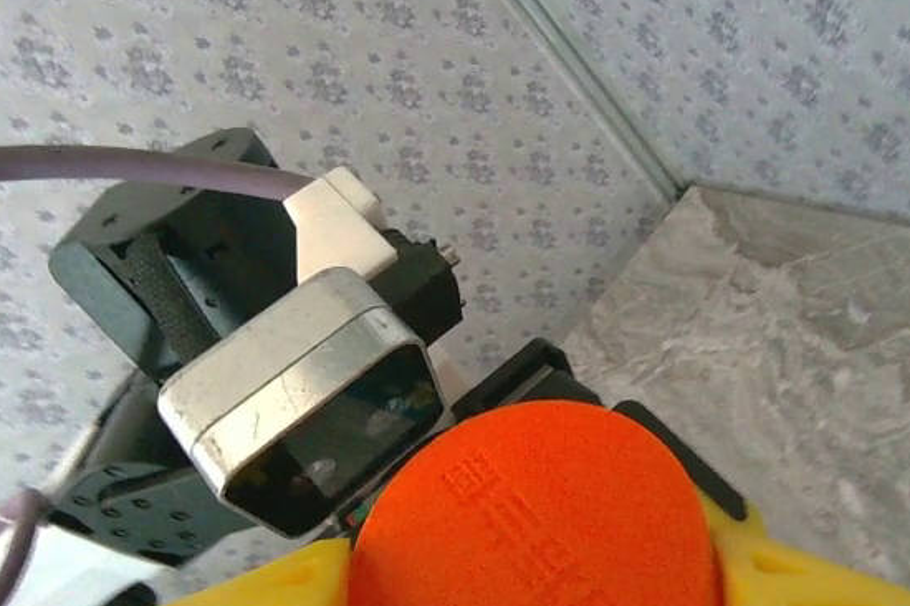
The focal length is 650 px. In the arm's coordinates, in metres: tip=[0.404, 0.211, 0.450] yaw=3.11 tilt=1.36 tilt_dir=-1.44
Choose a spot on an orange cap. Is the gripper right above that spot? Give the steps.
Orange cap: pixel (533, 573)
Going straight down, the gripper lands at: (534, 571)
Offset right in the picture ≈ 0.006 m
Offset up in the picture ≈ -0.007 m
Picture right, in the arm's axes = (cos(yaw), sin(yaw)) = (cos(3.11), sin(3.11)) = (-1.000, 0.032)
Picture up, in the arm's axes = (-sin(yaw), cos(yaw)) = (-0.032, -1.000)
Move = offset right × picture right + offset up × picture up = 0.006 × (-1.000, 0.032) + (-0.007) × (-0.032, -1.000) = (-0.006, 0.007) m
Target = tip + move = (0.404, 0.211) + (-0.006, 0.007) = (0.398, 0.218) m
Length of the move = √((-0.006)² + 0.007²) = 0.009 m
Lined up (within 0.02 m)? 0.009 < 0.02, so yes
